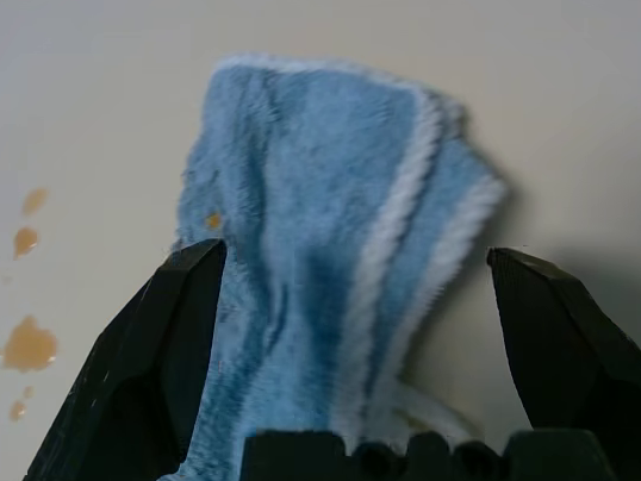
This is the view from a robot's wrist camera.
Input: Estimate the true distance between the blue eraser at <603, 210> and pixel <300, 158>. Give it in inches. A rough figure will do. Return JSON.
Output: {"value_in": null}
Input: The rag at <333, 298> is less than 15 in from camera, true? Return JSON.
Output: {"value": true}
